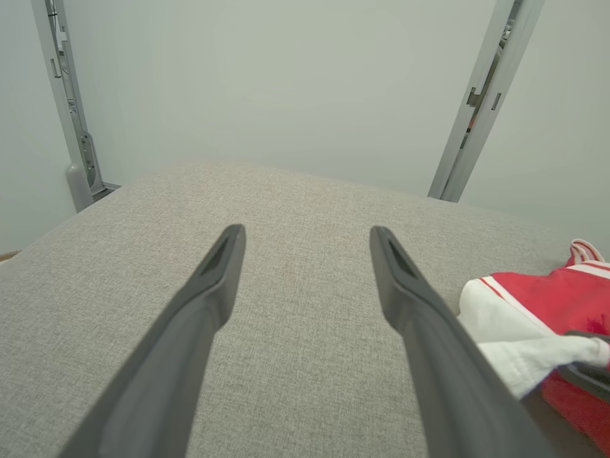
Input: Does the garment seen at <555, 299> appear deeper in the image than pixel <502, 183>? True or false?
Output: false
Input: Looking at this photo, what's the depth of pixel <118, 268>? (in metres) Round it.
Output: That's 0.27 metres.
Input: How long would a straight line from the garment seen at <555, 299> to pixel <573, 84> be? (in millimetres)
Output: It comes to 590 millimetres.
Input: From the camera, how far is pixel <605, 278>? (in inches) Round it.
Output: Pixel <605, 278> sits about 10 inches away.
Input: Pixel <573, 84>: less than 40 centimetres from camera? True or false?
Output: false
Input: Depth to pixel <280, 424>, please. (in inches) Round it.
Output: 7 inches.
